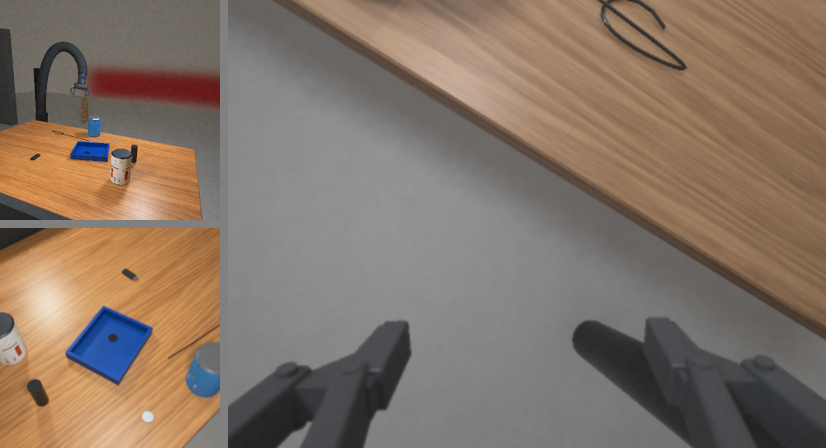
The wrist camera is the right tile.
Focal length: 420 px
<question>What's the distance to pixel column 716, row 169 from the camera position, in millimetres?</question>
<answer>That's 335 mm.</answer>
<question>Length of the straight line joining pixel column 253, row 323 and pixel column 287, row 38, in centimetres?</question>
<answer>Just about 62.0 cm.</answer>
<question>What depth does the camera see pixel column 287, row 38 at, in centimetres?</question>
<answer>93.3 cm from the camera.</answer>
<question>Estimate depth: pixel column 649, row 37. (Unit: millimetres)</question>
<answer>Somewhere near 332 mm.</answer>
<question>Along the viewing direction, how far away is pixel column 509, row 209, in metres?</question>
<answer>Around 0.981 m.</answer>
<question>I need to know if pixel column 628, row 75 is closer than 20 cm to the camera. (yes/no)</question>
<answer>No.</answer>
